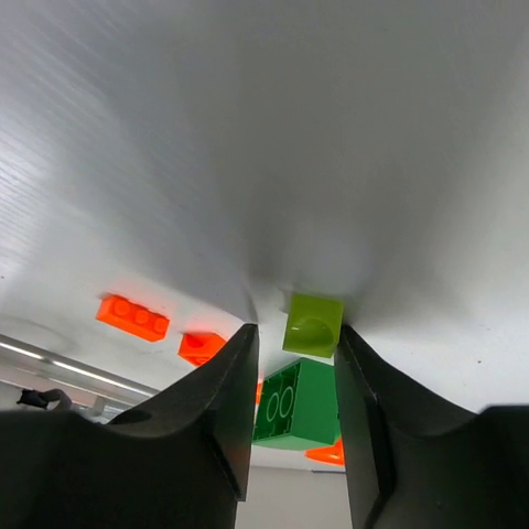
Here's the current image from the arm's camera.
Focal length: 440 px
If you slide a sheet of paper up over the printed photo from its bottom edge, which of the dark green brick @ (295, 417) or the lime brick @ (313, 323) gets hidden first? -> The dark green brick
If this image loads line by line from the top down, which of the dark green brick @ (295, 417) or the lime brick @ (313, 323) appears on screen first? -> The lime brick
